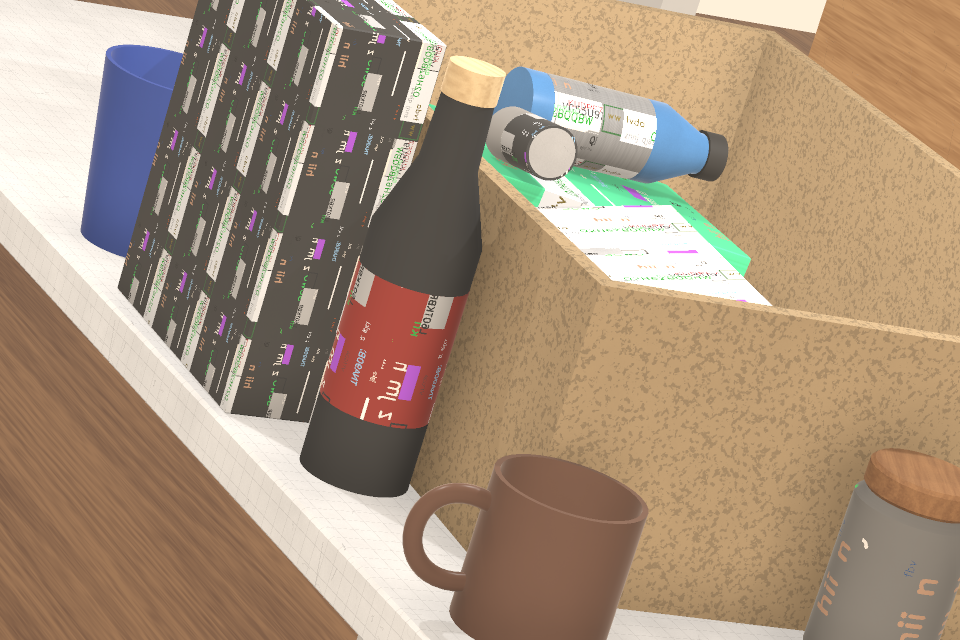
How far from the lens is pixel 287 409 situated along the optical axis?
6.991ft

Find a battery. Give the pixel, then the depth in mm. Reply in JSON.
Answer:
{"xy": [531, 143], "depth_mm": 2284}

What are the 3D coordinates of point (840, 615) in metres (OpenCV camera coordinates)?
(0.183, 0.150, 2.002)

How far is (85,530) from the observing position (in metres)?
4.253

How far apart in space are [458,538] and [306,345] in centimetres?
15.4

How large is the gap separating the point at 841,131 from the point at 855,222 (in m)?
0.066

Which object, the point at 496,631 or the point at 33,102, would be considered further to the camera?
the point at 33,102

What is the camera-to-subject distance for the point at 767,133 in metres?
2.589

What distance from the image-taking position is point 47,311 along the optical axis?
489.4 cm

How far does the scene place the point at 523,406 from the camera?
199.1 centimetres

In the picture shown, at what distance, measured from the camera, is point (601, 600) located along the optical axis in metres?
1.910

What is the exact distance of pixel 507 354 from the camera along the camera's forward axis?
2015 millimetres

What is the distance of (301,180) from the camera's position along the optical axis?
81.82 inches

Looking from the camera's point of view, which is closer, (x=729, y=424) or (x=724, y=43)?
(x=729, y=424)

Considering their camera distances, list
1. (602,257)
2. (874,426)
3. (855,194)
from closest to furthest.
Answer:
1. (874,426)
2. (602,257)
3. (855,194)

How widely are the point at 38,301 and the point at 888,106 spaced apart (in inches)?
45.17

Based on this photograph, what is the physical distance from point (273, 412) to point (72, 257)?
22.3cm

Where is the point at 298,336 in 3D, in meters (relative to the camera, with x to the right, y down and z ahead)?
(-0.097, 0.009, 2.115)
